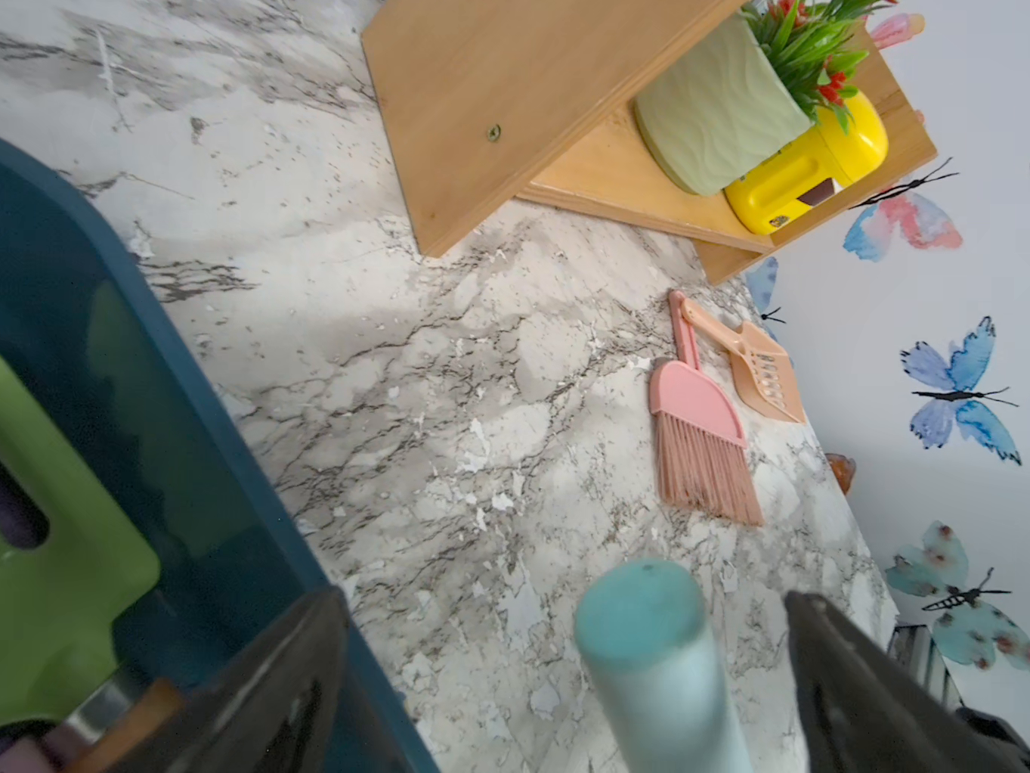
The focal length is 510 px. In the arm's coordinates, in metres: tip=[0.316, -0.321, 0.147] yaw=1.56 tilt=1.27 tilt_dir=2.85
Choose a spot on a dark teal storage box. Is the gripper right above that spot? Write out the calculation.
Dark teal storage box: at (19, 264)
Going straight down, the gripper lands at: (384, 665)
Gap right in the image ≈ -0.115 m
Gap up in the image ≈ 0.075 m
Image right, in the arm's axes = (cos(yaw), sin(yaw)) = (cos(1.56), sin(1.56)) = (0.011, 1.000)
Image up, in the arm's axes = (-sin(yaw), cos(yaw)) = (-1.000, 0.011)
Move = gap right * image right + gap up * image up = -0.115 * (0.011, 1.000) + 0.075 * (-1.000, 0.011) = (-0.076, -0.114) m
New position = tip + move = (0.316, -0.321) + (-0.076, -0.114) = (0.240, -0.435) m
Length of the move = sqrt((-0.076)^2 + (-0.114)^2) = 0.137 m
Lined up (within 0.02 m)? 0.137 >= 0.02, so no
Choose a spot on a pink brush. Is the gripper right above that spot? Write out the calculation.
Pink brush: at (703, 481)
Going straight down, the gripper lands at: (384, 665)
Gap right in the image ≈ 0.241 m
Gap up in the image ≈ 0.135 m
Image right, in the arm's axes = (cos(yaw), sin(yaw)) = (cos(1.56), sin(1.56)) = (0.011, 1.000)
Image up, in the arm's axes = (-sin(yaw), cos(yaw)) = (-1.000, 0.011)
Move = gap right * image right + gap up * image up = 0.241 * (0.011, 1.000) + 0.135 * (-1.000, 0.011) = (-0.132, 0.242) m
New position = tip + move = (0.316, -0.321) + (-0.132, 0.242) = (0.184, -0.079) m
Length of the move = sqrt((-0.132)^2 + 0.242^2) = 0.276 m
Lined up (within 0.02 m)? 0.276 >= 0.02, so no
